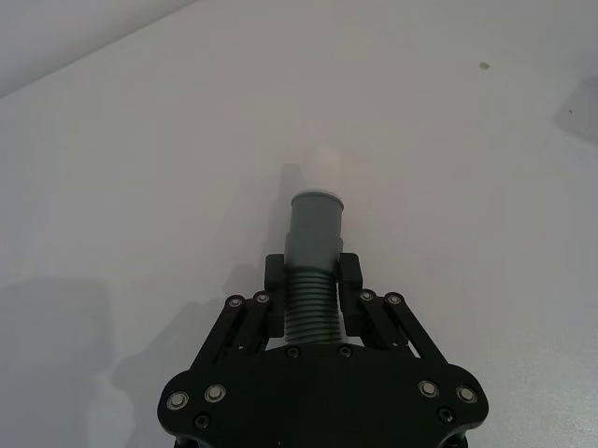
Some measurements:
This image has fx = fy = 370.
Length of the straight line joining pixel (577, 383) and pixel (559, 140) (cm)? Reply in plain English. Pixel (577, 383) and pixel (559, 140) sit about 14 centimeters from each other.
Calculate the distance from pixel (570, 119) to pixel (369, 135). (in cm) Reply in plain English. A straight line from pixel (570, 119) to pixel (369, 135) would be 13 centimeters long.
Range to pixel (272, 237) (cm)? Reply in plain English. Pixel (272, 237) lies at roughly 18 centimeters from the camera.
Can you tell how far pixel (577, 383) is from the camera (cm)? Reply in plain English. Pixel (577, 383) has a depth from the camera of 16 centimeters.
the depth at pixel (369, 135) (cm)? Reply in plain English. The image puts pixel (369, 135) at a depth of 21 centimeters.
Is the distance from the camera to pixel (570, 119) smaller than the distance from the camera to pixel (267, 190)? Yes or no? No.
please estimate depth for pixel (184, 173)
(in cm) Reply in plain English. Seen from the camera, pixel (184, 173) lies at a depth of 19 centimeters.
